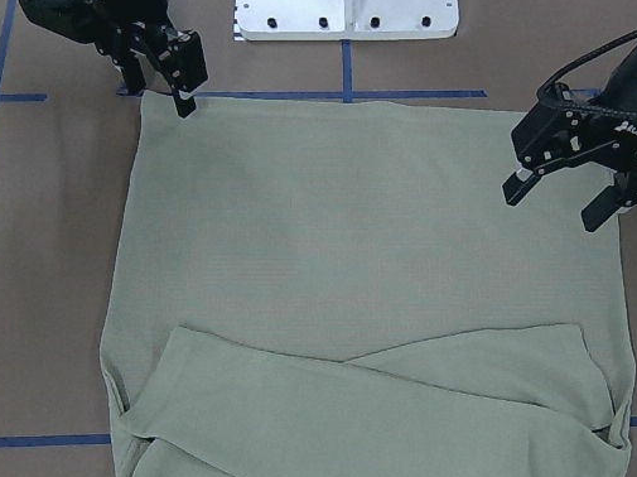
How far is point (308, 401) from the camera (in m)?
0.841
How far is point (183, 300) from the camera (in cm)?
88.2
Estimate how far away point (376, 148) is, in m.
0.965
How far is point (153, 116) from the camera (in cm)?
96.3
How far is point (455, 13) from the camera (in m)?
1.049
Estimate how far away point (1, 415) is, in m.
0.823
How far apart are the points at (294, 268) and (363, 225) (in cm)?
8.7
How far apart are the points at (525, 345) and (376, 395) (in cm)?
15.4
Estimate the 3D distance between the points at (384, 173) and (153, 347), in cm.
30.7
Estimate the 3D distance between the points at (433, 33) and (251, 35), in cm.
21.3
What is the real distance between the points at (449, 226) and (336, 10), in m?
0.306
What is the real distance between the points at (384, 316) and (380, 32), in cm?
36.4
